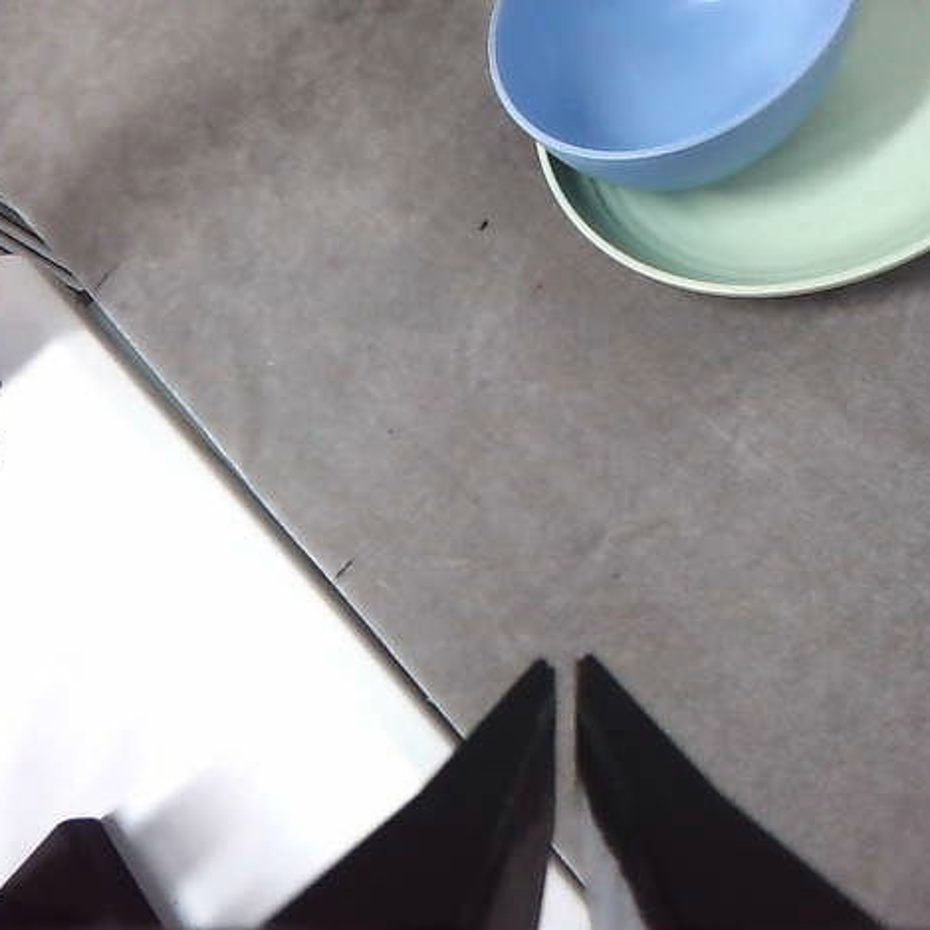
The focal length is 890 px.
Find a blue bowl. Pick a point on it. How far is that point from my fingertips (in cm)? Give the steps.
Where the fingertips would meet: pixel (568, 687), depth: about 12.3 cm
Blue bowl: pixel (669, 84), depth: about 36.5 cm
Ahead = object depth - fingertip depth = 36.5 - 12.3 = 24.2 cm
Right of the fingertips: about 4.3 cm
Down from the fingertips: about -18.8 cm
Distance = sqrt(ahead^2 + right^2 + down^2) = sqrt(24.2^2 + 4.3^2 + (-18.8)^2) = 30.9 cm
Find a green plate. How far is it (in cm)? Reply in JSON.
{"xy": [905, 167], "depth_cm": 31.5}
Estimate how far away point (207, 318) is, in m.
0.430
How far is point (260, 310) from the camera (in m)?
0.420
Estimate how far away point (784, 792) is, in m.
0.283
